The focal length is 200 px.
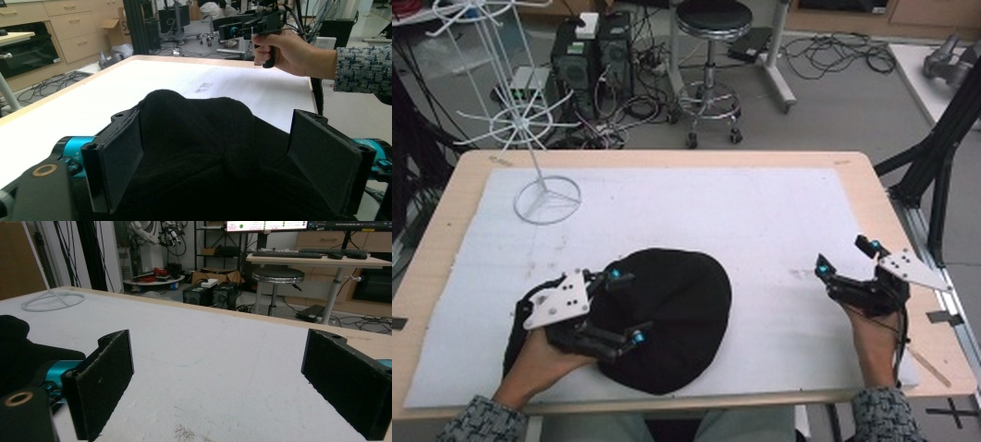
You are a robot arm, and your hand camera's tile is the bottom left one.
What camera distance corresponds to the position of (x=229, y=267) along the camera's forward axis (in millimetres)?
3138

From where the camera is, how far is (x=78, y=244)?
1.37m

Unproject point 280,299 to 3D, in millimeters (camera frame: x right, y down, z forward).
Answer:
(1010, -384, 2366)

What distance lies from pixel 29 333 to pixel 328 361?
1.515 feet

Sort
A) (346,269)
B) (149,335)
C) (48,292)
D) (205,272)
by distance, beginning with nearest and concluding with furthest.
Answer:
(149,335) → (48,292) → (346,269) → (205,272)

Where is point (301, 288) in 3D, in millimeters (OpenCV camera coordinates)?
(1132, -472, 2118)

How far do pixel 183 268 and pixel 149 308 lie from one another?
3099mm

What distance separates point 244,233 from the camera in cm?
158.9

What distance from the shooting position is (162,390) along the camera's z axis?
0.24 m

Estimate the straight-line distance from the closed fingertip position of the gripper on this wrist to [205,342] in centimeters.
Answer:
21.7

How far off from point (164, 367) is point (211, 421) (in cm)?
10.3

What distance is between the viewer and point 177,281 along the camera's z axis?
2948 mm

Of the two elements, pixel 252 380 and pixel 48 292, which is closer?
pixel 252 380

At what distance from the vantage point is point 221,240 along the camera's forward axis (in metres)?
3.14

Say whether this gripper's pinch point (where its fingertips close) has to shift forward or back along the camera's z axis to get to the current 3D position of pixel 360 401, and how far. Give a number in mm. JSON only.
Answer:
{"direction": "back", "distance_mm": 45}

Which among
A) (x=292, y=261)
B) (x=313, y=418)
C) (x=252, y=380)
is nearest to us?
(x=313, y=418)

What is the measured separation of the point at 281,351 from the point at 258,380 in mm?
85

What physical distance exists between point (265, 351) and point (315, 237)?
220.8cm

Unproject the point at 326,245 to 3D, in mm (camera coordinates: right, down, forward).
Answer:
(1279, -851, 1947)

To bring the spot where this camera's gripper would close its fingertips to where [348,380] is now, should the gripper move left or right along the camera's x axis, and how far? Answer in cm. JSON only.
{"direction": "right", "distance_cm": 4.7}

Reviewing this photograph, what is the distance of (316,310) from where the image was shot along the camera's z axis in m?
1.90

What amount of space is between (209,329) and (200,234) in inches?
125.04

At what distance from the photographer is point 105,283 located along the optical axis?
4.624 feet

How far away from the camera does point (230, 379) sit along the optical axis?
0.25 meters

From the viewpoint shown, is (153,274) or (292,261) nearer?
(292,261)

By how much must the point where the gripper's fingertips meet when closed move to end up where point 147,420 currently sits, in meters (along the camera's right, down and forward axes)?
(-0.056, 0.080, 0.085)

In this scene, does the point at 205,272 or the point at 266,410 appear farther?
the point at 205,272
